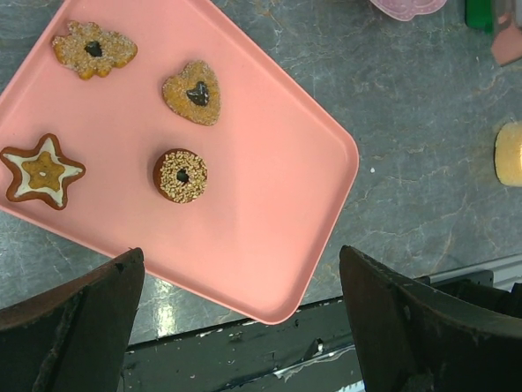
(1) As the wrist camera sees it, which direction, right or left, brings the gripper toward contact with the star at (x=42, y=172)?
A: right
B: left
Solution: B
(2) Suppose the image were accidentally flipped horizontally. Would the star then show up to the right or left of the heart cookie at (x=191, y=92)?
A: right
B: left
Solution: A
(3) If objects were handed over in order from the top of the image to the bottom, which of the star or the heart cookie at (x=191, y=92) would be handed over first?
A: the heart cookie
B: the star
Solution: A
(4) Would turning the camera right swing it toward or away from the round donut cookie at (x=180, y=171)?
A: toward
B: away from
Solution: B
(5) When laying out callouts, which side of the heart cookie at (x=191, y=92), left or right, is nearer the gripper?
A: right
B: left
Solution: A
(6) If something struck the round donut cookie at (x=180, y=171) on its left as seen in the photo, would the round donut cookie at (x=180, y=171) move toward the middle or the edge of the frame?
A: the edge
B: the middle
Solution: B
